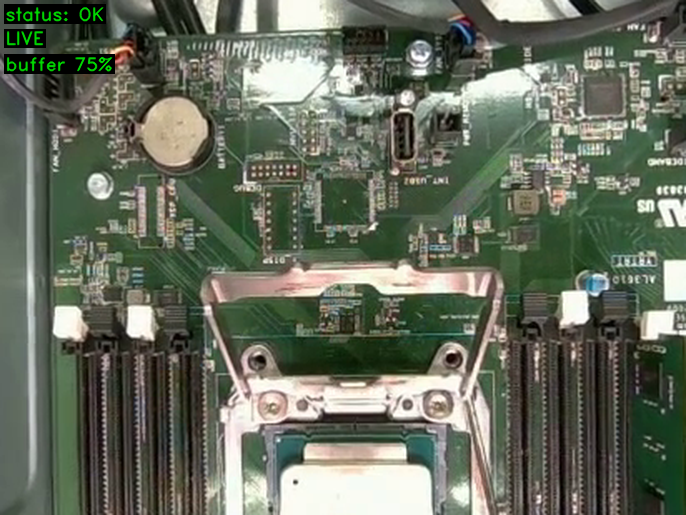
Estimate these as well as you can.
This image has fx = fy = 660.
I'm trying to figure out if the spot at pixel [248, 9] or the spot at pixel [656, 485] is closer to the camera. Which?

the spot at pixel [656, 485]

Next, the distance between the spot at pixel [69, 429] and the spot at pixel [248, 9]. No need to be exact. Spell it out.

one hundred forty-one millimetres

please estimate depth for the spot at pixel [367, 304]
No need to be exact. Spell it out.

one hundred ninety millimetres

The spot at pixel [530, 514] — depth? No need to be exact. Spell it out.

one hundred eighty-three millimetres

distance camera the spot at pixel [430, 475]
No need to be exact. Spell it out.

one hundred eighty millimetres

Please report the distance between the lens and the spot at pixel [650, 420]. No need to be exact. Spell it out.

one hundred seventy-one millimetres

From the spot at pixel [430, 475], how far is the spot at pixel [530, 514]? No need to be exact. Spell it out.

thirty-one millimetres

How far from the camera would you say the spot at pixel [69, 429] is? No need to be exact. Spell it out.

one hundred eighty-eight millimetres

